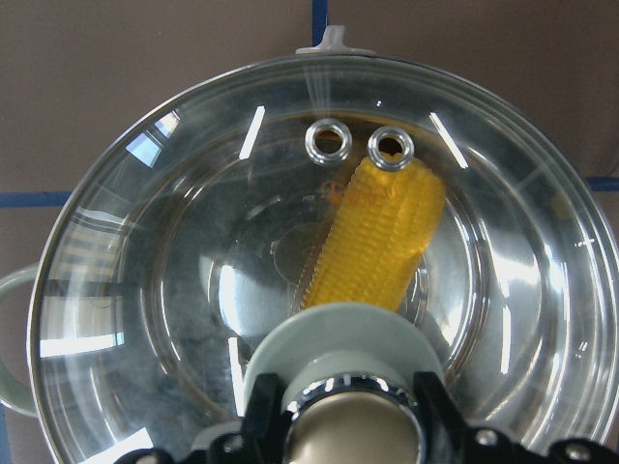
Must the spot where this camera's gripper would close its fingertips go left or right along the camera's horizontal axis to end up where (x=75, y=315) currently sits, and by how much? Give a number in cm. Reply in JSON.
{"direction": "left", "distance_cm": 11.2}

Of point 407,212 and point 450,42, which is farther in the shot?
point 450,42

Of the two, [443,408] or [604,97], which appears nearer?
[443,408]

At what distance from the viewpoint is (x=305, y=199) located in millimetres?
245

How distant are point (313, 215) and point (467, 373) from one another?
0.119m

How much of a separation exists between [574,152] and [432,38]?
12.8cm

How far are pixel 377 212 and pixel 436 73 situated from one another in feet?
0.225

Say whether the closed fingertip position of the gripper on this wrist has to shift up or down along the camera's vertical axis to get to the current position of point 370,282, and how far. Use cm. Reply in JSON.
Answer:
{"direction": "up", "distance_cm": 3.3}

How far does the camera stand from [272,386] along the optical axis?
14.4 centimetres

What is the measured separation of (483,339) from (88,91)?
0.283m

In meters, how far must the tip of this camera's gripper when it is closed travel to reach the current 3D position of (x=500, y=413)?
0.099

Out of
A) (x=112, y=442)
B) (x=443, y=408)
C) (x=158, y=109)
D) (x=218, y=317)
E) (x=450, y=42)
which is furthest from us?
(x=450, y=42)

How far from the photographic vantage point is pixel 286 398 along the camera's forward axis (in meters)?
0.133

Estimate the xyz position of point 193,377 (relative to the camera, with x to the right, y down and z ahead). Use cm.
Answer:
(-6.7, 8.2, 24.8)

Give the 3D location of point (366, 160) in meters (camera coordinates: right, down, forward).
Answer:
(0.025, -0.033, 0.216)

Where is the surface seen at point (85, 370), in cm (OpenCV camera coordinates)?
(-10.0, 6.2, 19.5)

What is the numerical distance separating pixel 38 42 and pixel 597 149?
0.381 m

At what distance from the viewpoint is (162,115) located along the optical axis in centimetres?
18.0

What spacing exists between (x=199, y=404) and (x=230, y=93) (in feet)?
0.545

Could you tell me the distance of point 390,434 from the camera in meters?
0.122

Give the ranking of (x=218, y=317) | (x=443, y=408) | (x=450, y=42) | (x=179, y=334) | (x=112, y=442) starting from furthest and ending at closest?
1. (x=450, y=42)
2. (x=218, y=317)
3. (x=179, y=334)
4. (x=112, y=442)
5. (x=443, y=408)

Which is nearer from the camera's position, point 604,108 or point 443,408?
point 443,408

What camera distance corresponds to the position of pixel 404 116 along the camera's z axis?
0.199 meters

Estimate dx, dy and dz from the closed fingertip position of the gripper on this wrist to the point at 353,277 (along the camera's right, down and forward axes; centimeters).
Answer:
(0.8, -3.6, 6.3)

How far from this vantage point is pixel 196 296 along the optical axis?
10.05 inches

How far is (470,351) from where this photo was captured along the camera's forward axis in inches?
9.31

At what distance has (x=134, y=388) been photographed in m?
0.215
